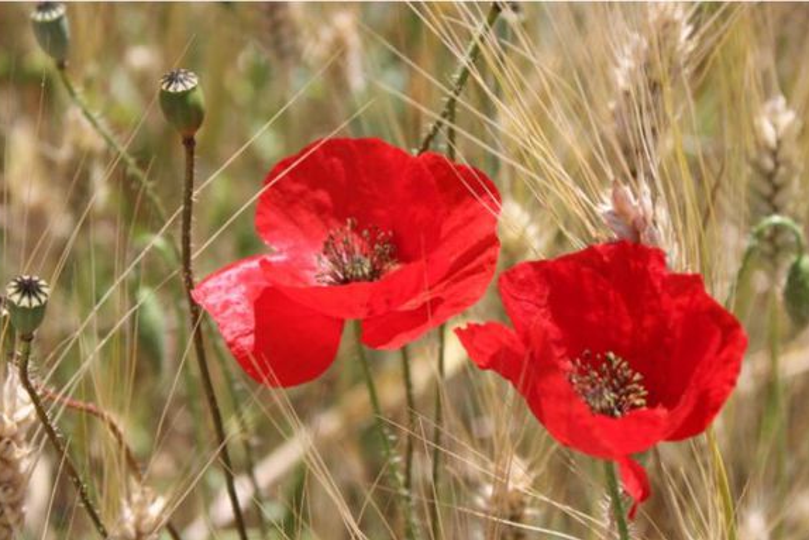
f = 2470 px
**Question:** Along its longest axis, how long is the red poppy flower at (354, 255) in cm?
**Answer:** roughly 7.4cm

**Question:** What does the dark flower center at (355, 254) measure across in cm?
**Answer:** roughly 2.0cm

**Question:** Please compute the straight-line distance between the dark flower center at (355, 254) and the dried seed head at (2, 464). I need it in cm.
**Answer:** roughly 10.3cm

**Question:** Tell me how far into the scene the dried seed head at (2, 464) sits, measured from the camera. I need it in cm.
**Answer:** roughly 59.8cm

